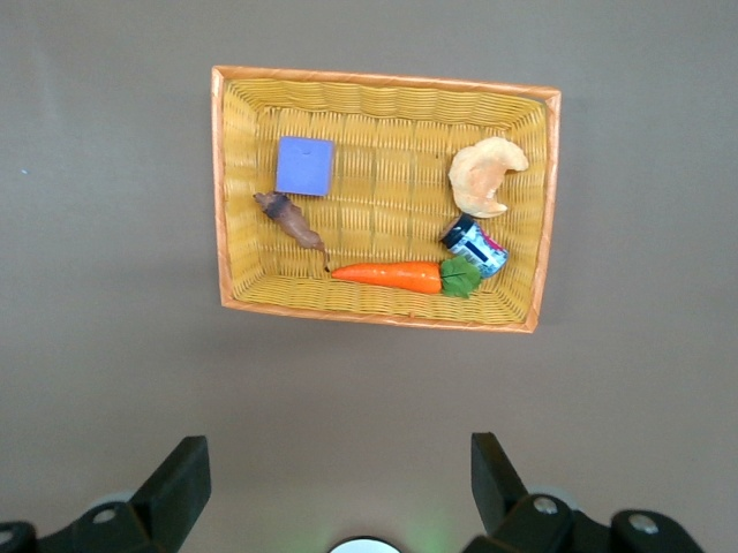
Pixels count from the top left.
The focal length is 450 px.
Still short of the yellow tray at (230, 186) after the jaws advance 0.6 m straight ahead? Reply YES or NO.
NO

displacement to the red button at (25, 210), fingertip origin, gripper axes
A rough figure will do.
not visible

